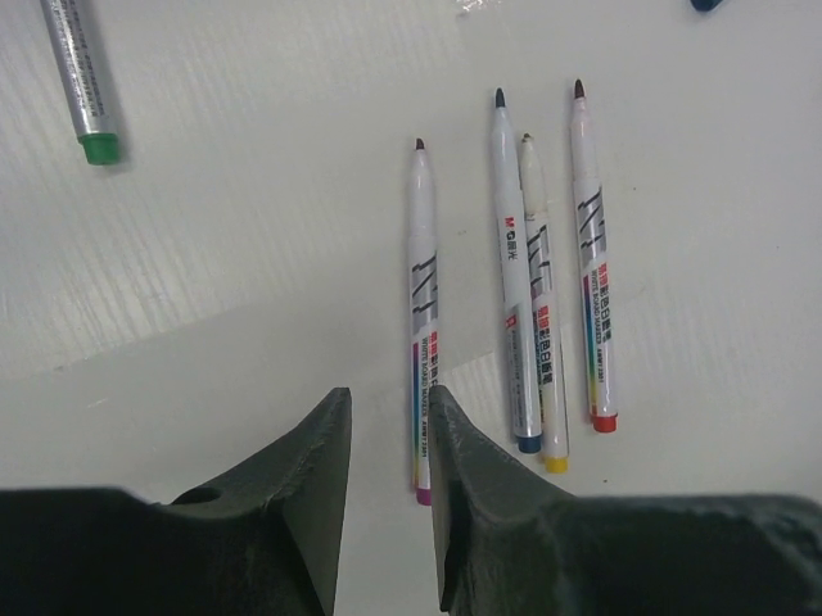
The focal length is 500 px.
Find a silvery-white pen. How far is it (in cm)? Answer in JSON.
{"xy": [523, 384], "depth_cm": 18.7}
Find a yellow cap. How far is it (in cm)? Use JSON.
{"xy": [558, 465], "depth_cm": 19.6}
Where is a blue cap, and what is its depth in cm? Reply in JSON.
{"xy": [529, 443], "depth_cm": 19.0}
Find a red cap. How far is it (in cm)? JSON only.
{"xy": [604, 424], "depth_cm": 19.7}
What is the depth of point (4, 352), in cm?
15.6
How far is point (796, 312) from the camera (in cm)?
22.0
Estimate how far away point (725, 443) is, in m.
0.22
